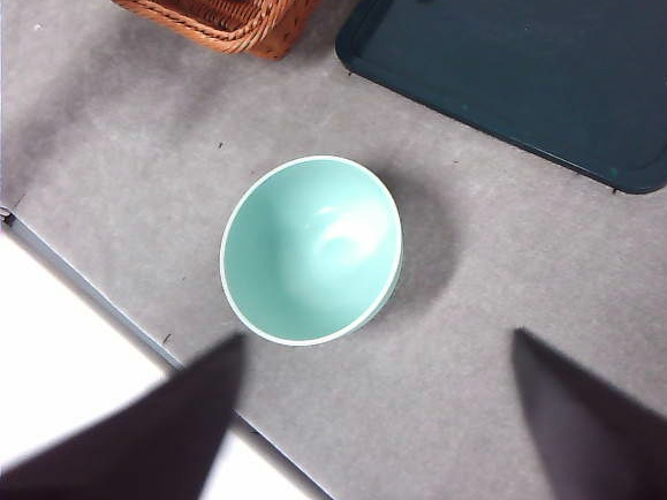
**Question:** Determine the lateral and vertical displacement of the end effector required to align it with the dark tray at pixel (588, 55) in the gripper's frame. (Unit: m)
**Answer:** It's 0.142 meters right and 0.049 meters up in the gripper's frame.

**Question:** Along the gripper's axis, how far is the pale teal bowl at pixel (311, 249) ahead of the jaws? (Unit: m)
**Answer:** Still 0.238 meters.

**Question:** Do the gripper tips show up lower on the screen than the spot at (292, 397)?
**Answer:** No.

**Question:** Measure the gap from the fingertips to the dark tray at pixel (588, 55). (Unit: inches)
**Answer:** About 12.1 inches.

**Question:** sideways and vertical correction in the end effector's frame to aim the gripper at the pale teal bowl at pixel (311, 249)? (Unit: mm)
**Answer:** It's 48 millimeters left and 82 millimeters down.

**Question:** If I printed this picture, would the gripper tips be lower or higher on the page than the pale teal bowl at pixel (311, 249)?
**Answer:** In the picture, the gripper tips appear lower than the pale teal bowl at pixel (311, 249).

